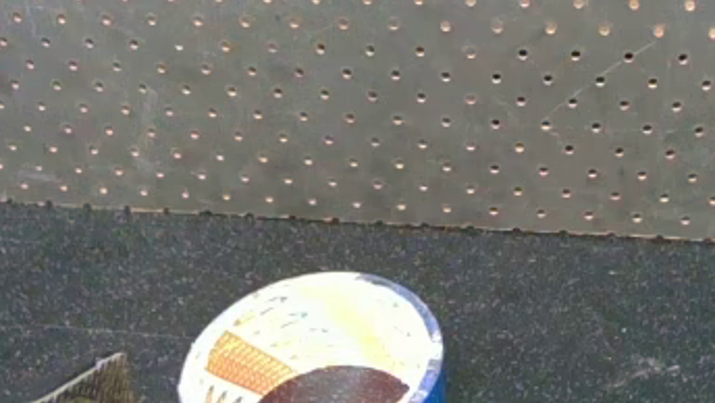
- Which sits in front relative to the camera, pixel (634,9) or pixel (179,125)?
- pixel (634,9)
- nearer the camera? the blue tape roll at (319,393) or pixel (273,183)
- the blue tape roll at (319,393)
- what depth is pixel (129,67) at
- 0.382 metres
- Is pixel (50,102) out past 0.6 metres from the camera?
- nope
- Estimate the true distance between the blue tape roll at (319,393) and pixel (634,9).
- 0.222 metres
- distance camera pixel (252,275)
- 0.368 metres
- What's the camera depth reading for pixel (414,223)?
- 0.385 metres
